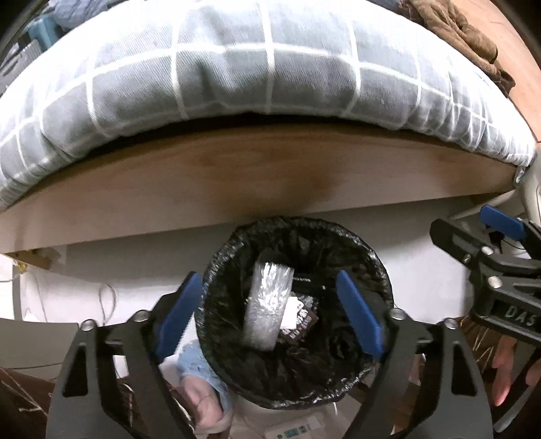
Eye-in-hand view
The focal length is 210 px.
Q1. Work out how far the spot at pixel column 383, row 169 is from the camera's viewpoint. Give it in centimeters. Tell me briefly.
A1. The depth is 21.2 cm.

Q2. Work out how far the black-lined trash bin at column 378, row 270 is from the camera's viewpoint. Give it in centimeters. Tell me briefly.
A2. The depth is 27.6 cm.

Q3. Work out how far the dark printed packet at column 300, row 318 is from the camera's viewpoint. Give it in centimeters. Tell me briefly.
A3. The depth is 43.4 cm.

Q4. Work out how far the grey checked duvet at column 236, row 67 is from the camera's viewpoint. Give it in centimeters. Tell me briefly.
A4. The depth is 7.7 cm.

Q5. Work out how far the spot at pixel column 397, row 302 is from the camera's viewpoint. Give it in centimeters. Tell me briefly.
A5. The depth is 51.1 cm.

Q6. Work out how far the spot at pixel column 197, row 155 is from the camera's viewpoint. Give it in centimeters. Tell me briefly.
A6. The depth is 15.0 cm.

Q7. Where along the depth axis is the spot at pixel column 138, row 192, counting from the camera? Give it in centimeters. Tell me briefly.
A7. Somewhere near 17.8 cm.

